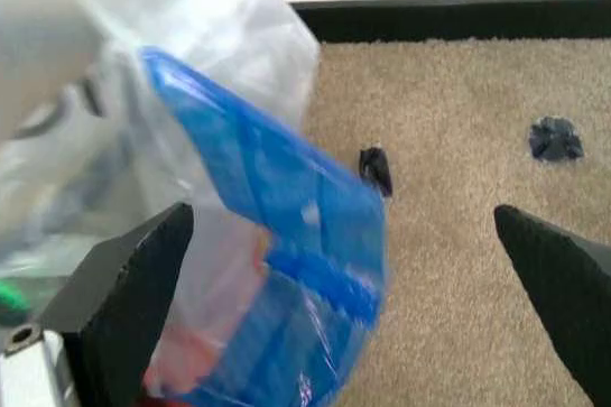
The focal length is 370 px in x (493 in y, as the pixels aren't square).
Question: How far is the small dark scrap located at (556,142) from where the picture was taken? Measure in metres. Round it. Return JSON.
Answer: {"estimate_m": 0.43}

Question: Any idea how wide the small dark scrap located at (556,142) is? Measure in metres. Round it. Return JSON.
Answer: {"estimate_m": 0.06}

